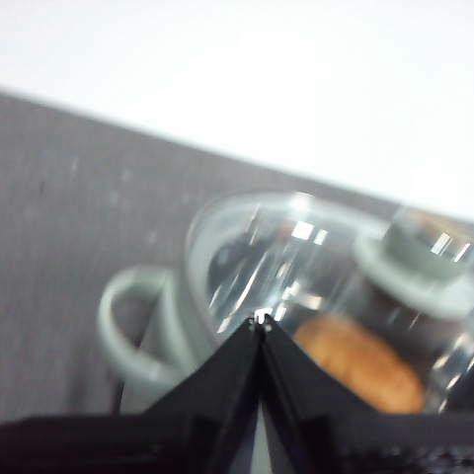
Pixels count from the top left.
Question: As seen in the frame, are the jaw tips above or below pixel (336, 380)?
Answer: above

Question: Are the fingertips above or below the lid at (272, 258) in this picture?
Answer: below

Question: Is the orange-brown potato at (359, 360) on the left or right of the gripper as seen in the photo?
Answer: right

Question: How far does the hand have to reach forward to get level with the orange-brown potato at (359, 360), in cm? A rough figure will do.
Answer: 13cm

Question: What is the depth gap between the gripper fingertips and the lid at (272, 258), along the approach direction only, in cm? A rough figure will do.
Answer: 19cm

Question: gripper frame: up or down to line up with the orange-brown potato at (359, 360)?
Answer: down

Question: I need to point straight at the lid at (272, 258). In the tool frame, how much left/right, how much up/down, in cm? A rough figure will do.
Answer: right by 1cm / down by 6cm

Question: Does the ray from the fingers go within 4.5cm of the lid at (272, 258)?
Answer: nope

